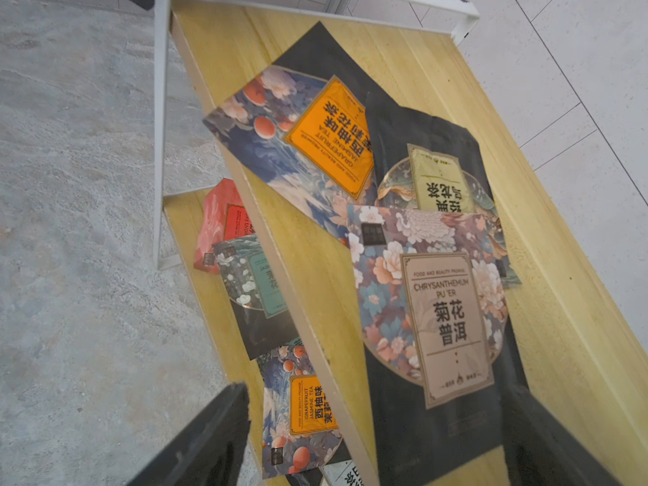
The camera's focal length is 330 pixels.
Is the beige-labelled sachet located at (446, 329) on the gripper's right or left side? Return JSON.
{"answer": "right"}
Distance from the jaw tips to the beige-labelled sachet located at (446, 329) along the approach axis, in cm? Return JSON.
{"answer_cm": 3.4}
